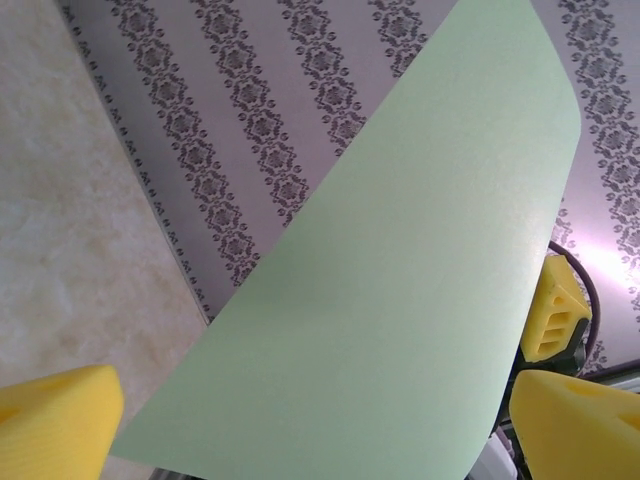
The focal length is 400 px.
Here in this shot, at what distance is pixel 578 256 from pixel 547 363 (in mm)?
593

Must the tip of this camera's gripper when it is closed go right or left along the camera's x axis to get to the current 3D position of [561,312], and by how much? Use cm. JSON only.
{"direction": "right", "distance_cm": 11.7}

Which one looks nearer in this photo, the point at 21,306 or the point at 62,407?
the point at 62,407

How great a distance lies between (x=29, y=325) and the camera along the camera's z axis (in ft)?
1.156

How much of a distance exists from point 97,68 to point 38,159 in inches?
13.05

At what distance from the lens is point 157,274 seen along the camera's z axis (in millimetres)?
581

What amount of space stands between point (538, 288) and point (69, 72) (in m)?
0.637

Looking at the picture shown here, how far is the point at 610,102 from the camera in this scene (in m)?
0.632

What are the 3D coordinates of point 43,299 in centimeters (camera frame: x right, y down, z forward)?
(-26.1, 5.4, 37.6)

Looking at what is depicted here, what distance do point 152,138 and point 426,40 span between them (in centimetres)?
49.7

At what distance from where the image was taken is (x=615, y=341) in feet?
2.365

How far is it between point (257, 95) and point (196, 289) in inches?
14.78

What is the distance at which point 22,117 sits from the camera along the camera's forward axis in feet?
1.426

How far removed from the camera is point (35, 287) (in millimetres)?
372

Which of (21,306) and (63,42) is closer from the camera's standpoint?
(21,306)

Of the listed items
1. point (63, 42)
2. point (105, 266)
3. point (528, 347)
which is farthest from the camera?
point (63, 42)

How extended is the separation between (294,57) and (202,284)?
0.440m

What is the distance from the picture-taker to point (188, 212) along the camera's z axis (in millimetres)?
725

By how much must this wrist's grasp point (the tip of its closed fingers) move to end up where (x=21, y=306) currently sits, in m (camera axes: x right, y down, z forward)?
(-0.264, 0.023, 0.257)

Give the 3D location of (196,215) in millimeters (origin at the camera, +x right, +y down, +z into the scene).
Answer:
(-216, -52, 725)

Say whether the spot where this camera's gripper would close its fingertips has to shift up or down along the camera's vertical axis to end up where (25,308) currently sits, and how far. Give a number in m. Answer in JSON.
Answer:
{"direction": "down", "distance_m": 0.025}

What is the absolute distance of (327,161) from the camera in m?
0.689

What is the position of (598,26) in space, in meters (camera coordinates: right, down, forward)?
(0.450, -0.342, 0.615)

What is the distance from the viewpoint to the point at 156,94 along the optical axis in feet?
2.244

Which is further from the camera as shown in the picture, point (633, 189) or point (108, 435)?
point (633, 189)

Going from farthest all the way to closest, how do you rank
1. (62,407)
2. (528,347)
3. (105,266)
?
(105,266)
(528,347)
(62,407)

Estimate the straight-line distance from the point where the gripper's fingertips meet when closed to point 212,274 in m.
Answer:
0.682
